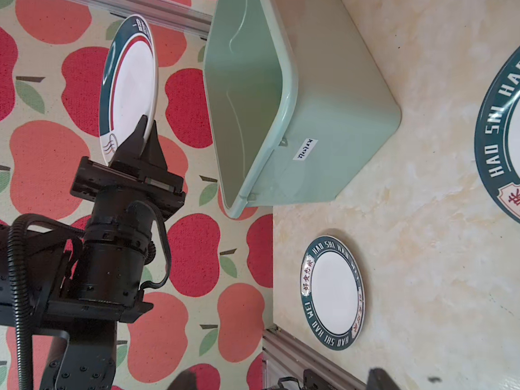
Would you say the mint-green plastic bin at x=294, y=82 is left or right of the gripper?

The mint-green plastic bin at x=294, y=82? right.

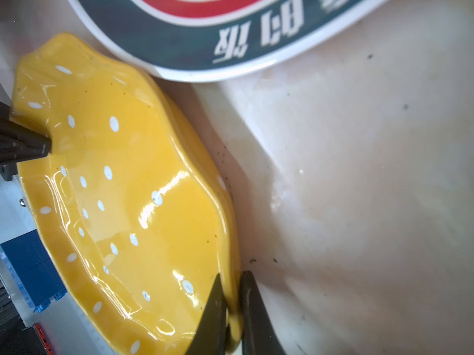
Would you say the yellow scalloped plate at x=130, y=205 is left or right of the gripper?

The yellow scalloped plate at x=130, y=205? left.

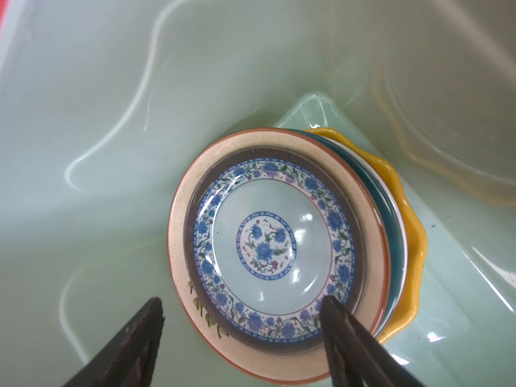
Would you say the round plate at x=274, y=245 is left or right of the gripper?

The round plate at x=274, y=245? right.

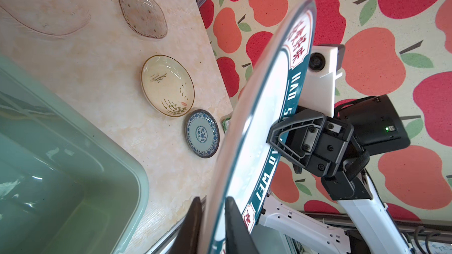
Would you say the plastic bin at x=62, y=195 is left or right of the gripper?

The plastic bin at x=62, y=195? left.

